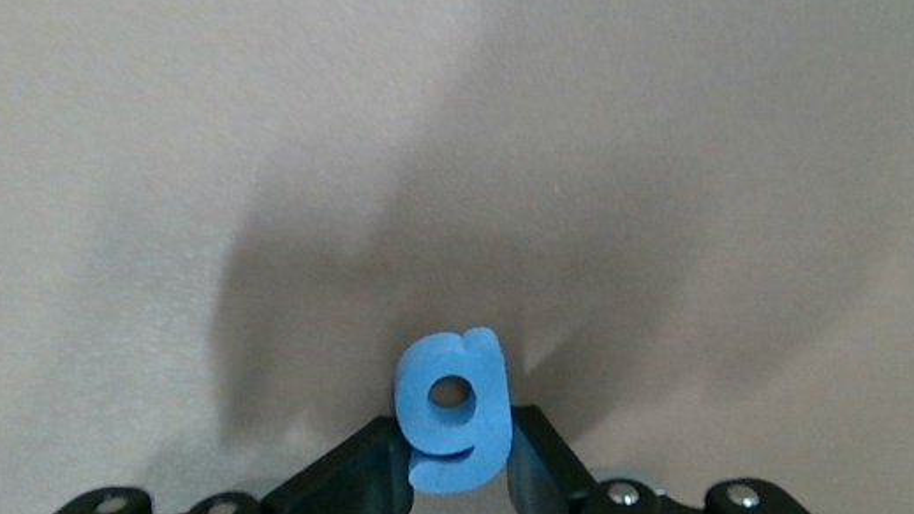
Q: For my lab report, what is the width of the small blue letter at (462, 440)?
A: 0.9 in.
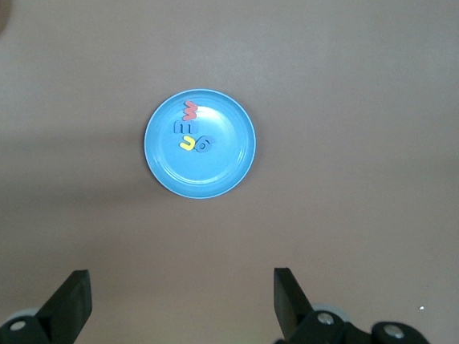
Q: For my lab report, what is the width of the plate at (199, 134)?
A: 7.8 in.
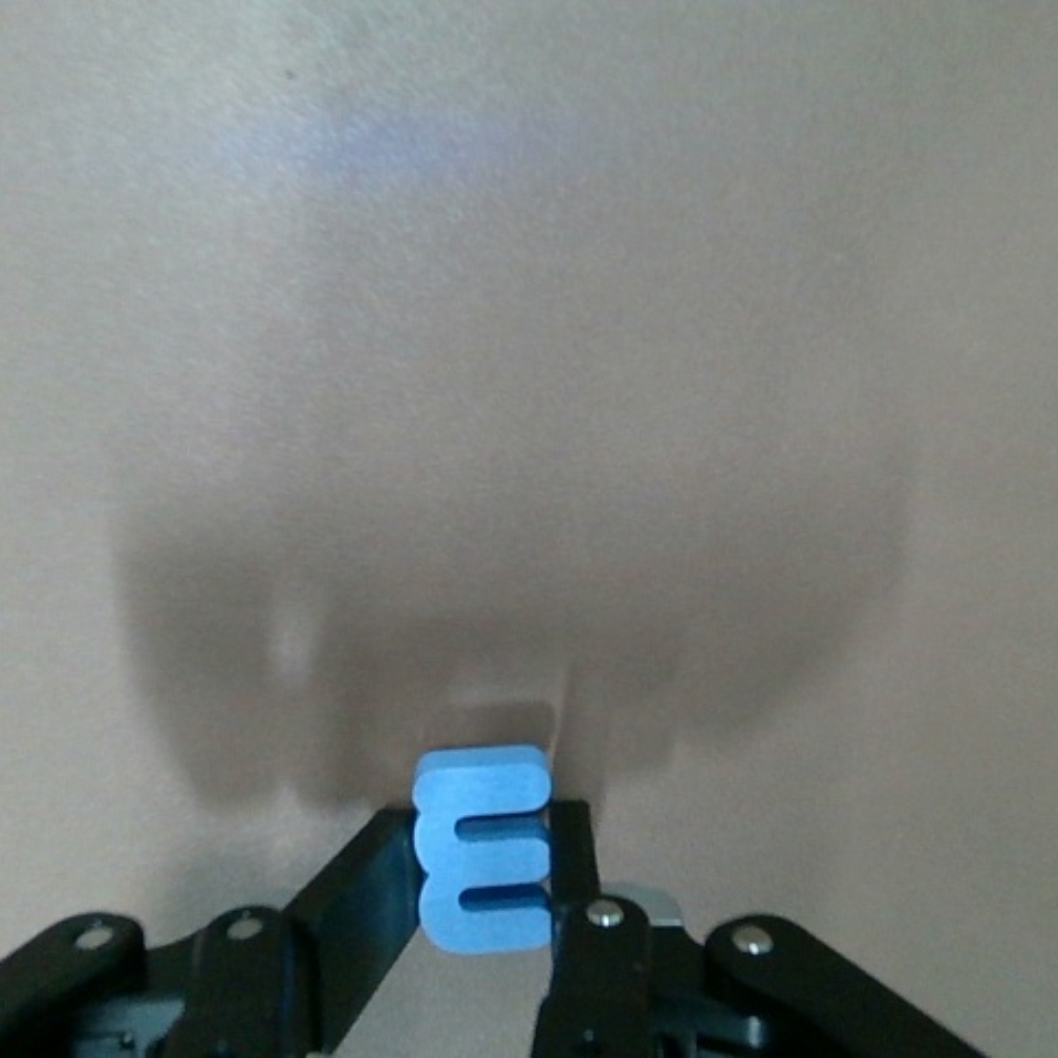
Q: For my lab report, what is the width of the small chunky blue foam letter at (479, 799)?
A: 0.9 in.
